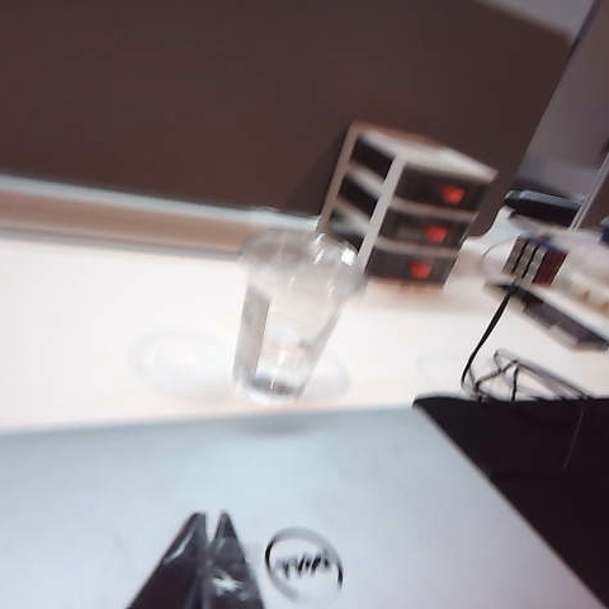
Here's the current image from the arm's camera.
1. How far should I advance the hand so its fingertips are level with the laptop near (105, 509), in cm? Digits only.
13.3
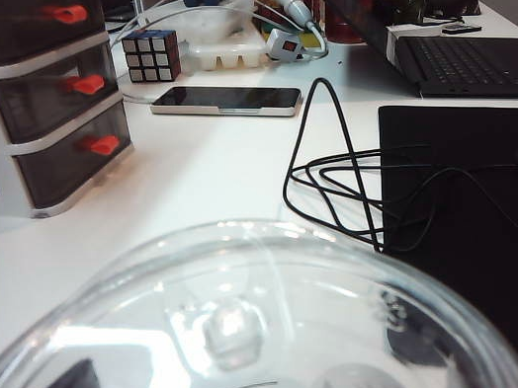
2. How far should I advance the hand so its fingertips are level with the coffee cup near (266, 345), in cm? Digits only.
8.6
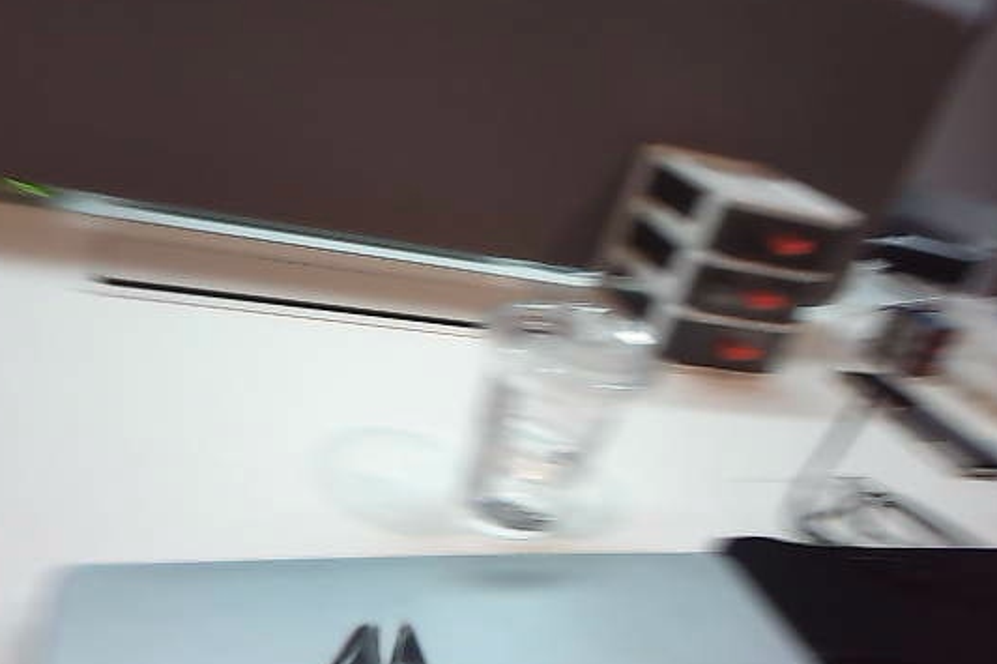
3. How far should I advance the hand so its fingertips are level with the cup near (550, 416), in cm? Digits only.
27.2
